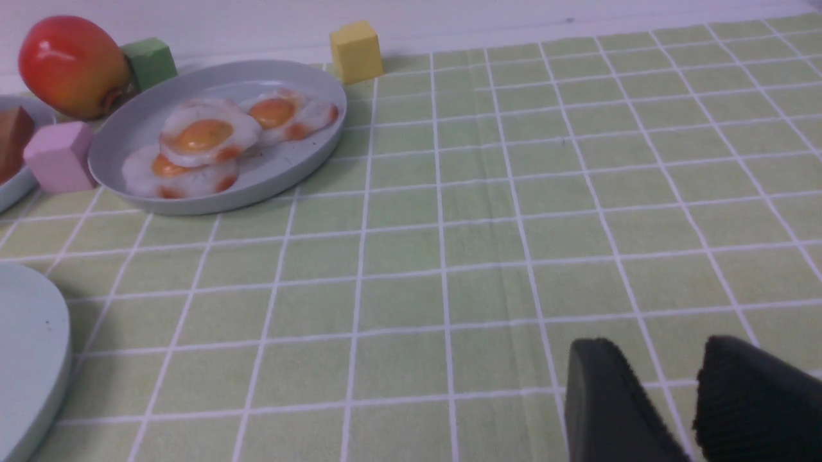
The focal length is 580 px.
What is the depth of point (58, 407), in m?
0.27
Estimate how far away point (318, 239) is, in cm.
35.5
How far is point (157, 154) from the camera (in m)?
0.43
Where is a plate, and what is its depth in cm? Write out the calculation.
Pixel: (272, 171)
Edge pixels: (90, 169), (346, 108)
Size in pixels = √((346 − 90)² + (169 − 108)²) = 263 px
True size ≈ 18.3 cm
Depth = focal length × true size / size in pixels = 580 × 18.3 / 263 = 40.4 cm
